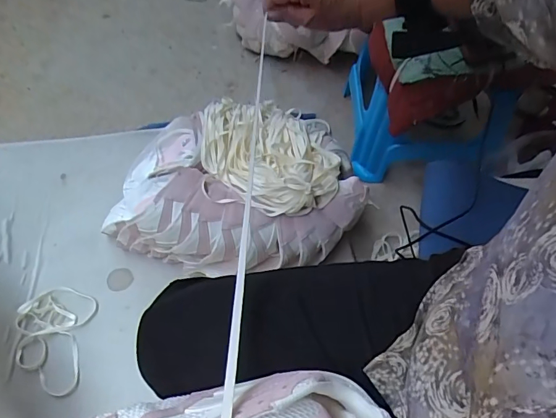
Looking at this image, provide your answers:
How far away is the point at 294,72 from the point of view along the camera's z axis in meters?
1.142

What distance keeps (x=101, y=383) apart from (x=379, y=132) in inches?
27.38

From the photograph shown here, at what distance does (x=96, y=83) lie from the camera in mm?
1133

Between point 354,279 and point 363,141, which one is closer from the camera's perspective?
point 354,279

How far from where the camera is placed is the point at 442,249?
55.2 cm

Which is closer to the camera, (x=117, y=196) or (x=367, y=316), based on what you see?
(x=367, y=316)

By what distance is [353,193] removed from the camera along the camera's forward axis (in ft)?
2.379

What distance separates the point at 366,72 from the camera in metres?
0.998

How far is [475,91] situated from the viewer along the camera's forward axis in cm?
70.5

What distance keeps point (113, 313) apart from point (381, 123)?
628mm

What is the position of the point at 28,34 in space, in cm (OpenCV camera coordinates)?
(-71.0, -49.6, 122.0)

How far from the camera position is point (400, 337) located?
0.355 metres

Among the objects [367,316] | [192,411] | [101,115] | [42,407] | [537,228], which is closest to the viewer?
[537,228]

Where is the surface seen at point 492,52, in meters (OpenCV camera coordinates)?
(0.327, -0.239, 0.654)

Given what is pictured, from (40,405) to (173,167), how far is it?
47.5 cm

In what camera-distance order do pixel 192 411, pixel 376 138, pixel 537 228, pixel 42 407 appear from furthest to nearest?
pixel 376 138 → pixel 42 407 → pixel 192 411 → pixel 537 228

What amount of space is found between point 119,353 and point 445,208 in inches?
23.50

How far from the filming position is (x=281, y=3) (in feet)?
1.553

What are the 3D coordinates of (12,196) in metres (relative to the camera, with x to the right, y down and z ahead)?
(-0.574, -0.027, 0.927)

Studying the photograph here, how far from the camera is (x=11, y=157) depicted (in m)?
1.008

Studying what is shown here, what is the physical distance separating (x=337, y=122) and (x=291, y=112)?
0.225 meters

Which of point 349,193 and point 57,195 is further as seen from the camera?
point 57,195

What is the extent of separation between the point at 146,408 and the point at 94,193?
0.702 meters
